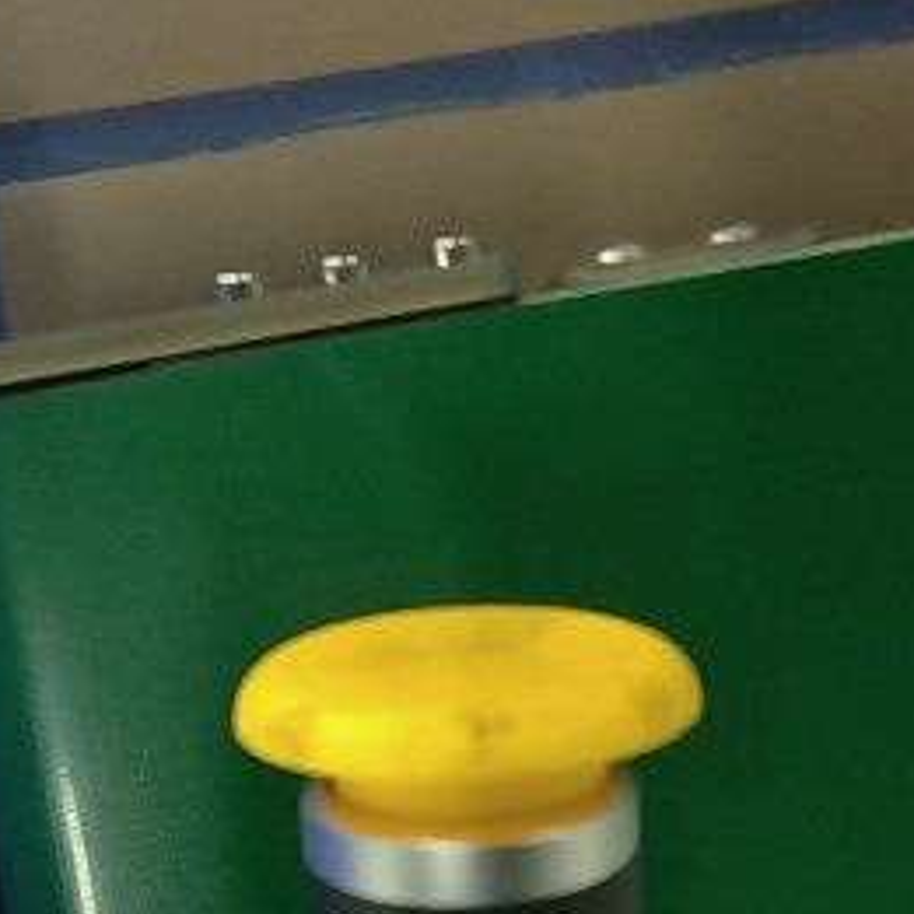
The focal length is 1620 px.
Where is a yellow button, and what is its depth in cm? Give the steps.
Location: (449, 719)
Endpoints: (232, 721), (691, 721)
Apparent size = 691 − 232 = 459 px
Actual size ≈ 4.3 cm
Depth = focal length × actual size / apparent size = 1620 × 4.3 / 459 = 15.2 cm
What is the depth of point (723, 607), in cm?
20.6
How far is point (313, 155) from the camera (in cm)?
27.3
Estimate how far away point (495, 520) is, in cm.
20.6
